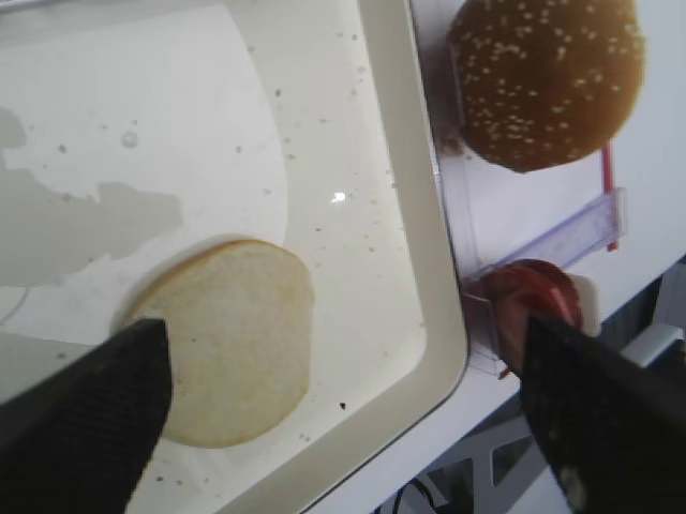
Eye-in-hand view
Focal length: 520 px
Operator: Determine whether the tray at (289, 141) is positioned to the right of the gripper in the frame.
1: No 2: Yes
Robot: 1: No
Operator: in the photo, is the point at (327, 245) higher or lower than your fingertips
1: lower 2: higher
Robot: 2: higher
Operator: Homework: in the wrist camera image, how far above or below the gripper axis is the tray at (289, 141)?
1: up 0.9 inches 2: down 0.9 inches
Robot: 1: up 0.9 inches
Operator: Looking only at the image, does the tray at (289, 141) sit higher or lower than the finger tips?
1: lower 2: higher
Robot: 2: higher
